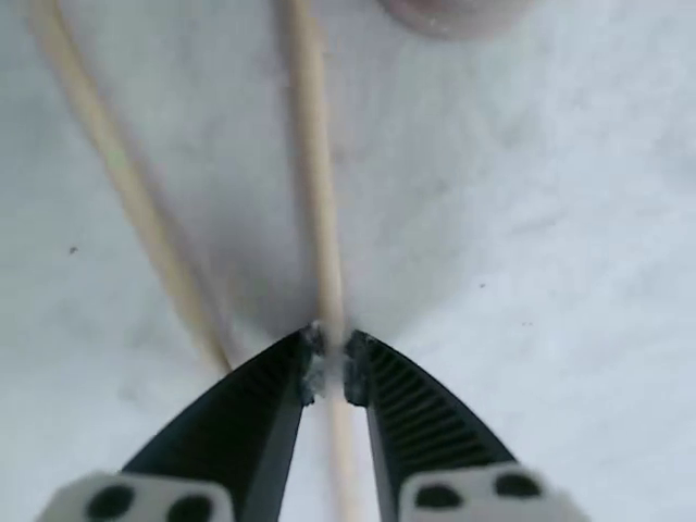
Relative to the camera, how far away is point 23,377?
0.485 feet

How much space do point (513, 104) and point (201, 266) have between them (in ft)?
0.309

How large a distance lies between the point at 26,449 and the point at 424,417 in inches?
5.45

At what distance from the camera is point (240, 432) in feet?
0.313

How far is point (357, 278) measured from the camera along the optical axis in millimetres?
143

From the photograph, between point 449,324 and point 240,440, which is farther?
point 449,324

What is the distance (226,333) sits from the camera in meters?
0.149

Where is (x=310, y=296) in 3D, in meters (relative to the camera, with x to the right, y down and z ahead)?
(-0.015, 0.010, 0.145)

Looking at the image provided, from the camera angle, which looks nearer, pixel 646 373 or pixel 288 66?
pixel 288 66

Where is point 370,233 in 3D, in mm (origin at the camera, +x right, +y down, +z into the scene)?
(3, -8, 138)

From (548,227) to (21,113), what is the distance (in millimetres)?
139

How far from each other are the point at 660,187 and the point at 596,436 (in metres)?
0.090

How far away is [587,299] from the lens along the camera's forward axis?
14.9 centimetres

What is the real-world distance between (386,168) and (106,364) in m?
0.102

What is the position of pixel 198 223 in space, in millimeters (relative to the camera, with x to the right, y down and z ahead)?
(-44, -10, 133)

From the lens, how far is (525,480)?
0.078m

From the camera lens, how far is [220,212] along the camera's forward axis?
0.132 meters

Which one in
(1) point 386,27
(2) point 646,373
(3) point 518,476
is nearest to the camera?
(3) point 518,476

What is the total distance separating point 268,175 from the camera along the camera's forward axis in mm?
128

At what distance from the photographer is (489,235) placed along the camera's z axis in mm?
139

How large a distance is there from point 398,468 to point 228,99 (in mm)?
91

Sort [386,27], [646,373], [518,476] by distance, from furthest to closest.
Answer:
[646,373], [386,27], [518,476]
